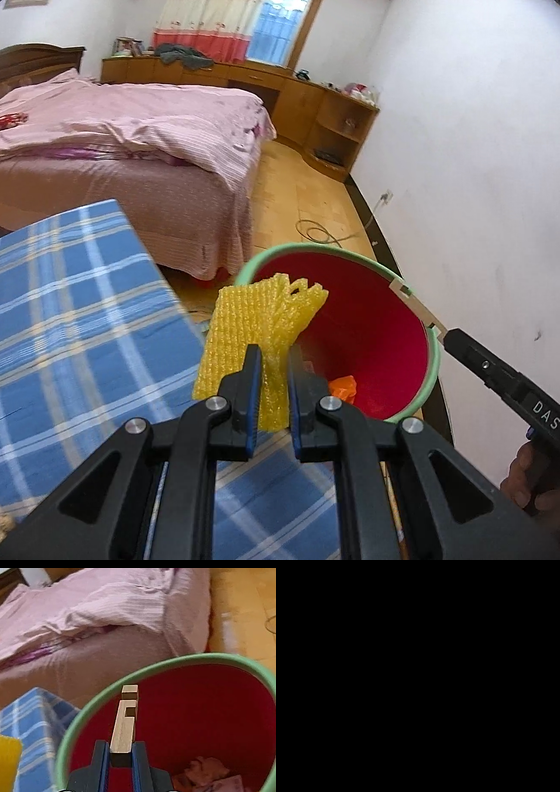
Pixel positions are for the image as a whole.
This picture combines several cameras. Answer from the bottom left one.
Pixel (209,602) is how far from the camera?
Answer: 1460 millimeters or so.
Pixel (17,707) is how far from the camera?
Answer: 481 millimeters or so.
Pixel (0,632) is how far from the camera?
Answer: 1782 millimeters or so.
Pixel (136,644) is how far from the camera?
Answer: 802 millimeters or so.
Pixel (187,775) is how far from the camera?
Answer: 411 millimeters or so.
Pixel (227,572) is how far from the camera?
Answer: 2129 millimeters or so.
